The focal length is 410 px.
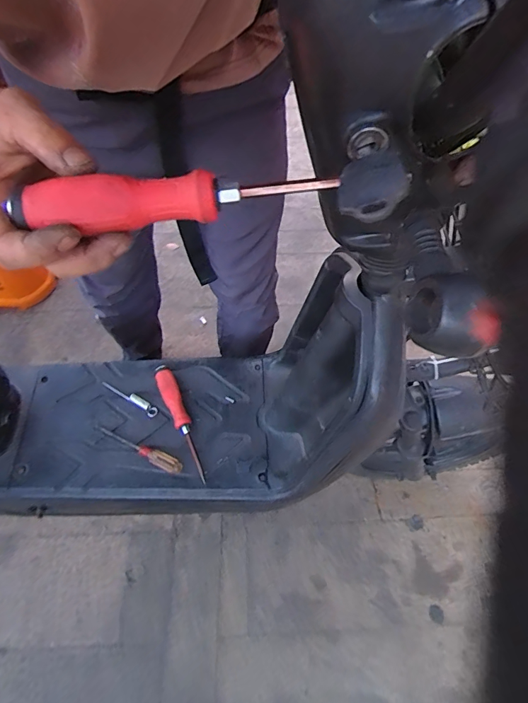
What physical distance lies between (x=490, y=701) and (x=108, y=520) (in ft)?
2.52

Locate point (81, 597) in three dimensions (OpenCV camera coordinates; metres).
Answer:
(-0.329, 0.445, 0.743)

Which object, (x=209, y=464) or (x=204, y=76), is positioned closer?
(x=204, y=76)

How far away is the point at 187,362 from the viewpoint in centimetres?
73.0

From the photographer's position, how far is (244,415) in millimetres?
687

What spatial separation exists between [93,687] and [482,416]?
2.427 ft

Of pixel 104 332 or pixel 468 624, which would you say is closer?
pixel 468 624

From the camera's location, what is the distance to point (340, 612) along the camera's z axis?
796 millimetres

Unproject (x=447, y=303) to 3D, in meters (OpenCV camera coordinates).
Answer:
(0.103, -0.027, 0.232)

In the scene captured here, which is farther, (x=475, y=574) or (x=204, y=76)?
(x=475, y=574)

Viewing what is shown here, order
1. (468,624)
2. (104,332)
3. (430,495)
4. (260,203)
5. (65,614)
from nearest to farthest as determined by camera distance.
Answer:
(260,203), (65,614), (468,624), (430,495), (104,332)

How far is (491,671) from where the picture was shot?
0.74 meters

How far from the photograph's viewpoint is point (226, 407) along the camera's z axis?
0.69 metres

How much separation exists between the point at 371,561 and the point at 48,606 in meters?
0.60

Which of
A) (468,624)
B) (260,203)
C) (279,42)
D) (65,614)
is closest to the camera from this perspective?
(279,42)

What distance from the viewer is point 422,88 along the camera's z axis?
0.17 m

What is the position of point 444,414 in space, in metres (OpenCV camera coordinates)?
(0.270, 0.093, 0.614)

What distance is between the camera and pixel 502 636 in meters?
0.77

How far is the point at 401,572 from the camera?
82.8 cm

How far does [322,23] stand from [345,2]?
0.02 meters

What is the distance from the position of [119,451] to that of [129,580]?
0.33m

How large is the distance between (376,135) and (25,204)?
0.621 feet

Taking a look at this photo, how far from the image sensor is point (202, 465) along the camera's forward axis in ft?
2.06
